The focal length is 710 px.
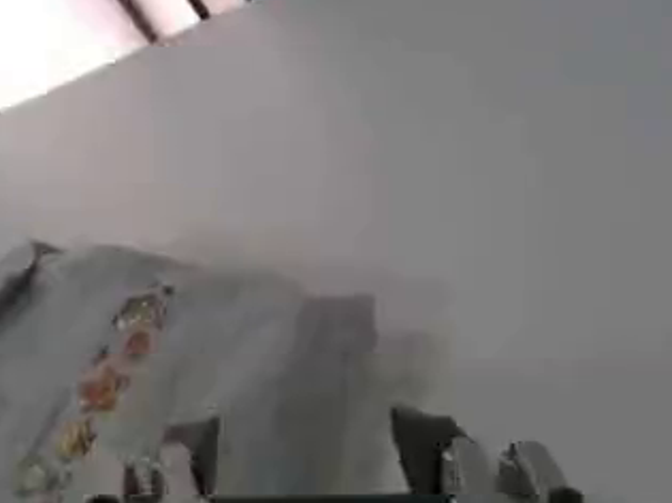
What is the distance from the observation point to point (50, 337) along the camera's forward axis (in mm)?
344

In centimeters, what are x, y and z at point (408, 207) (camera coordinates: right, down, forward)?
(3.3, -2.0, 33.0)

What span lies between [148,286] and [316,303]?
0.312 ft

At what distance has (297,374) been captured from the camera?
26.3cm

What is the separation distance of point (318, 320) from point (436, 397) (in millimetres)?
55

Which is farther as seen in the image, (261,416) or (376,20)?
(376,20)

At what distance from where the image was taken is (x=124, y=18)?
2265 millimetres

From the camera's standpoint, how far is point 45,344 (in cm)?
34.2

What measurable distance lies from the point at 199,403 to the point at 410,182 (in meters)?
0.145

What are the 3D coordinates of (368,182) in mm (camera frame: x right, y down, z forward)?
(15, -34, 356)

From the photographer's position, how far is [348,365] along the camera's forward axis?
0.899ft

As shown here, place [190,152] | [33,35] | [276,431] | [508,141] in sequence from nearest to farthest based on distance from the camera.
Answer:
[276,431] < [508,141] < [190,152] < [33,35]

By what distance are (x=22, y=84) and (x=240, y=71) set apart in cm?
238.2

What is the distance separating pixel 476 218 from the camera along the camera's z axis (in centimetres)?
30.5

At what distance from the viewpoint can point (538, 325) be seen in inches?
10.03

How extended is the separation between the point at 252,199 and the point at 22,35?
93.38 inches

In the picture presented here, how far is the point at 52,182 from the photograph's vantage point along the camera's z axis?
54.3 cm

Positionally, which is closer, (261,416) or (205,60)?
(261,416)

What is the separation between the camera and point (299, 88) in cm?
44.9

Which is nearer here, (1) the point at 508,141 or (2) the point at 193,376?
(2) the point at 193,376

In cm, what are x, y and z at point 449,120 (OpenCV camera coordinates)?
(5.5, -6.5, 35.7)

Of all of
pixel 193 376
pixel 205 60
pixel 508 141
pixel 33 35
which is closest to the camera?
pixel 193 376
